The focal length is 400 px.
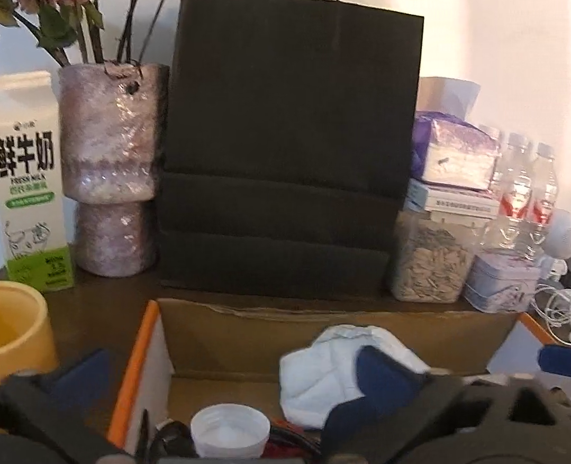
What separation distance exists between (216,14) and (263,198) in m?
0.20

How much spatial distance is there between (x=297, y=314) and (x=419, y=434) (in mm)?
220

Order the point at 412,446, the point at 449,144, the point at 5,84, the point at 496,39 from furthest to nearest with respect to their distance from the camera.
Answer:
the point at 496,39 → the point at 449,144 → the point at 5,84 → the point at 412,446

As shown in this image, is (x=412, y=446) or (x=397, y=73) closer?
(x=412, y=446)

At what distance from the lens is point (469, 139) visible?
0.39m

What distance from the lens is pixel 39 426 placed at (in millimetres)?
60

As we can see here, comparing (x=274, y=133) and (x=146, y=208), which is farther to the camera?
(x=146, y=208)

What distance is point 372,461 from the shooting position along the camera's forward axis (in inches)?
2.32

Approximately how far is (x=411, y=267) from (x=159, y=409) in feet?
1.08

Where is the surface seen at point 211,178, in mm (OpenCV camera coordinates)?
(-76, -56, 403)

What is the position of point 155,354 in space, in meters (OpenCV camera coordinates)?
(-0.084, 0.080, 0.239)

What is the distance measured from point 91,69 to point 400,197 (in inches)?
13.60

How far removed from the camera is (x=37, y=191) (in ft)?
1.09

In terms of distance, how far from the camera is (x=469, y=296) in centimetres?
48.7

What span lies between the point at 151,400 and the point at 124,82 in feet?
0.97

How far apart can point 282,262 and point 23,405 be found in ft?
1.23

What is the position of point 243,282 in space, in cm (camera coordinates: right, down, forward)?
(-4.7, 5.7, 44.2)

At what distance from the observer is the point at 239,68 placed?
1.211ft

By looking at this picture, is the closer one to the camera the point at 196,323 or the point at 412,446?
the point at 412,446

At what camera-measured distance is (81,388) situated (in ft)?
0.32

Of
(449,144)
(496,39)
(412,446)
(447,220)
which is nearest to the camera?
(412,446)

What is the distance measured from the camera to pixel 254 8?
1.158ft

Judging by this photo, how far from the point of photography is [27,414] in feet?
0.21
